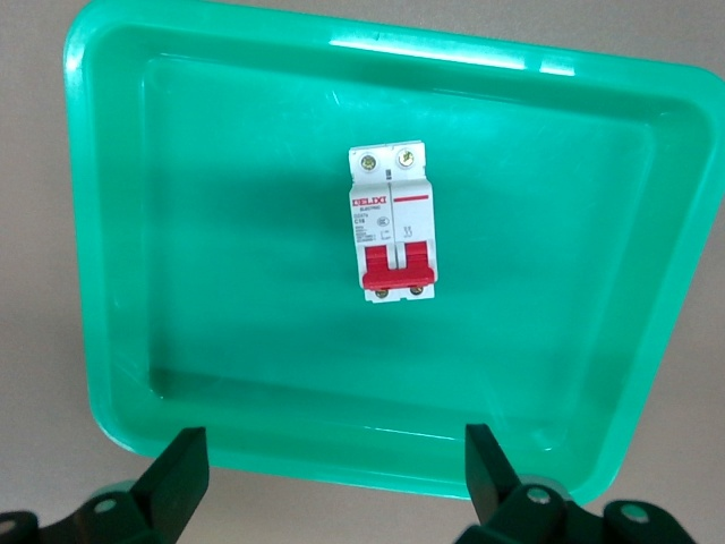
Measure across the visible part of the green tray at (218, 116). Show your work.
Physical size ≈ 32.9 cm
Opposite edges: (76, 216), (684, 297)
Size in pixels = sqrt((684 - 76)^2 + (297 - 216)^2) = 613 px
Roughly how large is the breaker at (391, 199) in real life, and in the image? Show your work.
Physical size ≈ 7.6 cm
Opposite edges: (387, 144), (399, 299)
Size in pixels = sqrt((399 - 387)^2 + (299 - 144)^2) = 155 px
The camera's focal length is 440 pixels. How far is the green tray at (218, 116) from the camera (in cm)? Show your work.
Distance = focal length * physical size / size in pixels = 440 * 32.9 / 613 = 23.6 cm
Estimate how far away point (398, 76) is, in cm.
22.3
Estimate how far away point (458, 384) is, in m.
0.287
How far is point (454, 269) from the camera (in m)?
0.263
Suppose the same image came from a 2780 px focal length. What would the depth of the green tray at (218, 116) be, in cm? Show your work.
Distance = focal length * physical size / size in pixels = 2780 * 32.9 / 613 = 149.2 cm
